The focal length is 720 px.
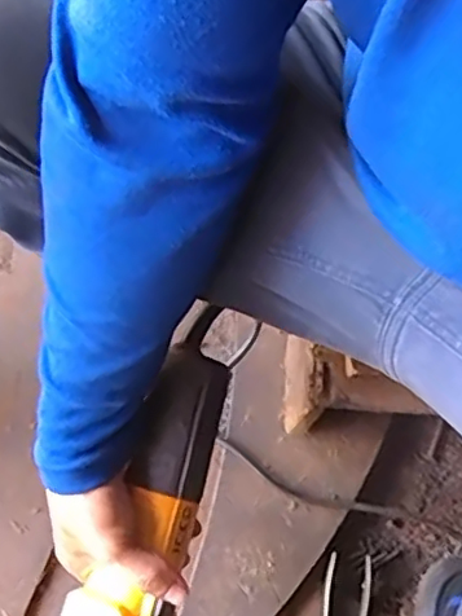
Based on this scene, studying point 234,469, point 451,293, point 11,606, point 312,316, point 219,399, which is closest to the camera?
point 451,293

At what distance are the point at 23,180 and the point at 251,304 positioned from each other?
16.8 centimetres

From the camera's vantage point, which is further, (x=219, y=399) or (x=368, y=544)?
(x=368, y=544)

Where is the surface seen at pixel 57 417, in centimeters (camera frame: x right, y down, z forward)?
(-10.8, 6.8, 44.3)

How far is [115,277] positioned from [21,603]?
0.387m

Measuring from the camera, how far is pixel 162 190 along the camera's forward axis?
14.59 inches

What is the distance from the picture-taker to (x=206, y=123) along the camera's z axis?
0.351 metres

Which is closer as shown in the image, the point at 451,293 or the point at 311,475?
the point at 451,293

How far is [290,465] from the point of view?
0.699 metres

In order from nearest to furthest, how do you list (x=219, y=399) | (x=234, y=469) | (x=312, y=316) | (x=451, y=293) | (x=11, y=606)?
(x=451, y=293)
(x=312, y=316)
(x=219, y=399)
(x=11, y=606)
(x=234, y=469)

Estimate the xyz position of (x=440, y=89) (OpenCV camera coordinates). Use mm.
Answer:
(75, -79, 270)

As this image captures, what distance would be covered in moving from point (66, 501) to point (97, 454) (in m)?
0.040

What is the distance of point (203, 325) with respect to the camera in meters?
0.530

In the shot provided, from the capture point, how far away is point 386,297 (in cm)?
41.5

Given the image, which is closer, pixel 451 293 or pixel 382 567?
pixel 451 293

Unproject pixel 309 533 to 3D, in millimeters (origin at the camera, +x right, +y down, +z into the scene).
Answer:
(73, 211, 674)

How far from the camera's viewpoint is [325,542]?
2.206 feet

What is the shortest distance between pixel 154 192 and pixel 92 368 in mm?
120

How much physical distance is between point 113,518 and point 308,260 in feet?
0.673

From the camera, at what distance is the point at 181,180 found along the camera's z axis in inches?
14.57

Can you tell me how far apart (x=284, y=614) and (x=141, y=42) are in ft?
1.724

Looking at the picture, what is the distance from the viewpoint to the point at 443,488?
0.722 metres

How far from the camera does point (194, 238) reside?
15.38 inches
